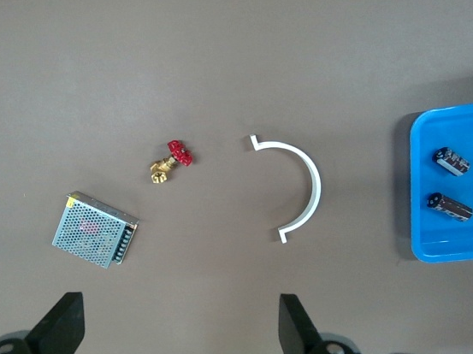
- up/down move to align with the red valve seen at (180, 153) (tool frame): up: 8.3 cm
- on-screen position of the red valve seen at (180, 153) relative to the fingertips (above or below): above
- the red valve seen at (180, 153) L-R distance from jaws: left: 2.5 cm
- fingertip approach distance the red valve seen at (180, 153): 38.6 cm
